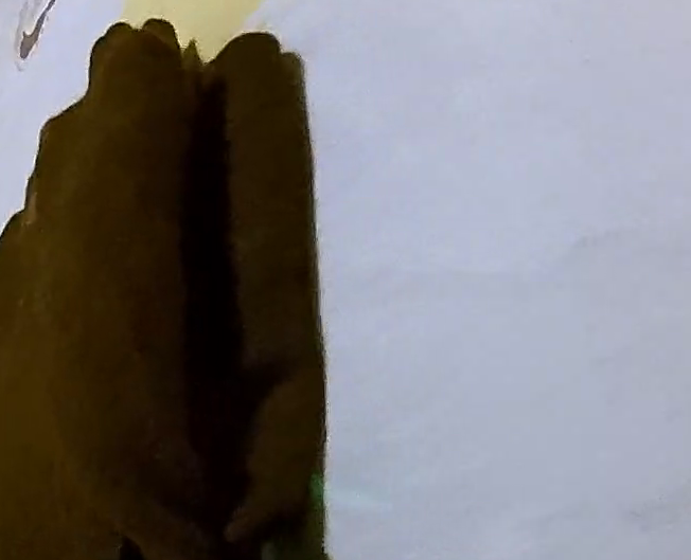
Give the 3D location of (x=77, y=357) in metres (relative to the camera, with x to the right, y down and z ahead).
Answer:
(-0.048, 0.014, 0.111)

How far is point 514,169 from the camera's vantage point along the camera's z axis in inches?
3.64

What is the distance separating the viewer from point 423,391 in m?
0.096

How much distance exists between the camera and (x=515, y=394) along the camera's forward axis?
3.32 inches

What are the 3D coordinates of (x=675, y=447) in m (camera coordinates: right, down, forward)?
(0.038, 0.017, 0.066)

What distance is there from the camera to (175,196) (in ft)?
0.431

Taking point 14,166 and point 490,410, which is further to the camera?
point 14,166

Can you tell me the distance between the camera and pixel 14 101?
44.5 centimetres

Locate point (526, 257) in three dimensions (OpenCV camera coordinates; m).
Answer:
(0.025, -0.004, 0.088)

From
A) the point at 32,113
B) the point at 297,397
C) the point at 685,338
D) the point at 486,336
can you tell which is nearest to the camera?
the point at 685,338

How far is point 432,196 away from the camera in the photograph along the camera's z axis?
0.341 ft

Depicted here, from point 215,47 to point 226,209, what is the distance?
0.070 meters

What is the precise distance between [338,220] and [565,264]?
0.161ft

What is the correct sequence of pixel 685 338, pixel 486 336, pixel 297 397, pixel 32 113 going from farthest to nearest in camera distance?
pixel 32 113 → pixel 297 397 → pixel 486 336 → pixel 685 338

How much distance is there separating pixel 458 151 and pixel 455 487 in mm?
51

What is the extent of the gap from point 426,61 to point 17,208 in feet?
1.030

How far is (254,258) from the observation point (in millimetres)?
124

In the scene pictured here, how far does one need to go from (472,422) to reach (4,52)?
25.86 inches

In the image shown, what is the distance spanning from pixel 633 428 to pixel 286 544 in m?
0.060

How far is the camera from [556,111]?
0.088 m

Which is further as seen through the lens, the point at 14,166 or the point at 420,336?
the point at 14,166

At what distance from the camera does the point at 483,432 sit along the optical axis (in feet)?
0.284
